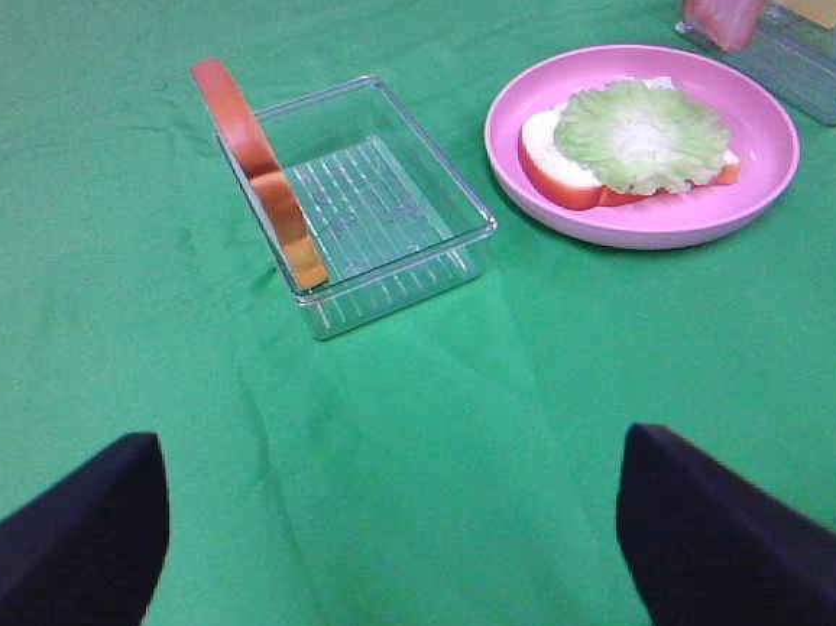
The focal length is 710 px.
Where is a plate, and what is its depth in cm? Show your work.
Pixel: (693, 217)
Opposite edges: (486, 147), (799, 147)
Span in the image = 799 - 486 = 313 px
Actual span ≈ 20.6 cm
Depth = focal length * actual span / span in the image = 710 * 20.6 / 313 = 46.7 cm
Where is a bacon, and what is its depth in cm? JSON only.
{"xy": [722, 5], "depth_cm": 57.1}
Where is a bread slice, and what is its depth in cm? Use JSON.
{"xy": [569, 184], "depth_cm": 48.5}
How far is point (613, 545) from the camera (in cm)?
35.1
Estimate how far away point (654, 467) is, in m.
0.11
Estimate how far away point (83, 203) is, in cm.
55.3
